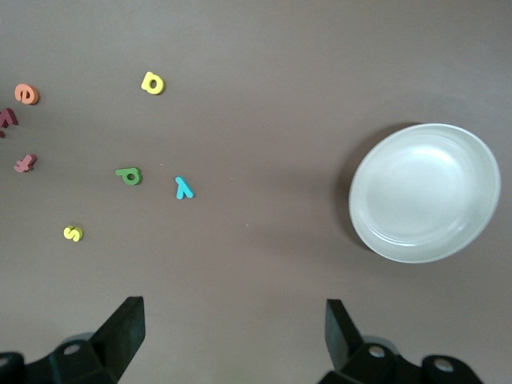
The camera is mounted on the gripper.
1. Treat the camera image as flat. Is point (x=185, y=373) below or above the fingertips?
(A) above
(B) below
B
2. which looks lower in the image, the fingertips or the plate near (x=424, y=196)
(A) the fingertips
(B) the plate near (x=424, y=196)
A
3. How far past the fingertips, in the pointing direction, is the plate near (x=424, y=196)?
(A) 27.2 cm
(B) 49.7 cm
A
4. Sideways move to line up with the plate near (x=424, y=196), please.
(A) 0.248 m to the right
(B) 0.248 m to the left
A
